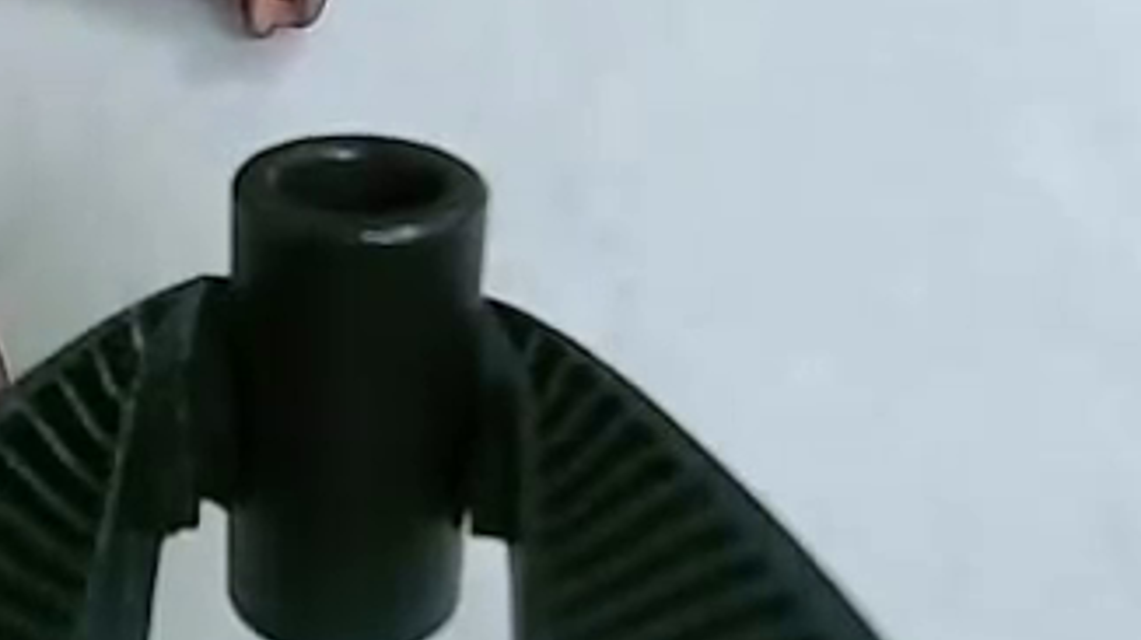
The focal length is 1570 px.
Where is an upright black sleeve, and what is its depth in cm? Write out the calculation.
Location: (358, 232)
Edges: (239, 394), (477, 402)
Span in the image = sqrt((477 - 239)^2 + (402 - 394)^2) = 238 px
True span ≈ 2.0 cm
Depth = focal length * true span / span in the image = 1570 * 2.0 / 238 = 13.2 cm
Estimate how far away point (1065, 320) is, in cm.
21.6
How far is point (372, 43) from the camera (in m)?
0.240
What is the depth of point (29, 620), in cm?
9.6
